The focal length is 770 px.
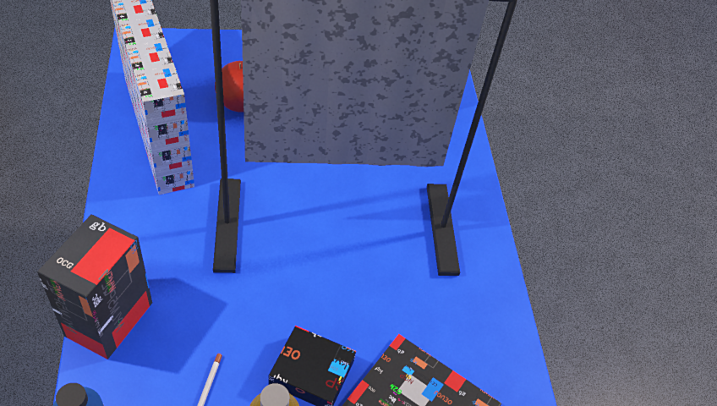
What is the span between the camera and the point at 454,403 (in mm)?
949

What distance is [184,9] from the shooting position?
8.148ft

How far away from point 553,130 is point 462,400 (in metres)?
1.50

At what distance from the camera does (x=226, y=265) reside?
103.7 cm

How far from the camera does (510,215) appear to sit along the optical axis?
6.844 ft

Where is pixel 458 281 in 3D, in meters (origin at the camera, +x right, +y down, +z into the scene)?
(0.140, 0.109, 1.073)

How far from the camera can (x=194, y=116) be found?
121.7 centimetres

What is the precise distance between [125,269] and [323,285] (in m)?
0.27

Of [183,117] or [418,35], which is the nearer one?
[418,35]

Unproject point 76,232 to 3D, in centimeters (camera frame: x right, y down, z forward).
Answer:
(-32.4, 3.4, 88.2)

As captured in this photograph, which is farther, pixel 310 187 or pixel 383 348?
pixel 310 187

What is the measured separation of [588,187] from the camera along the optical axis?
7.144ft

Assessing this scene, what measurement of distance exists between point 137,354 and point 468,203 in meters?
0.52

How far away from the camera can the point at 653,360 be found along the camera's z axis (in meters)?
1.85

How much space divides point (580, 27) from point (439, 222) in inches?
69.29

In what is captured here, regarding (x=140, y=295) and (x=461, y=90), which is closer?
(x=461, y=90)

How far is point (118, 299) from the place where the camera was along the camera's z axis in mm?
909
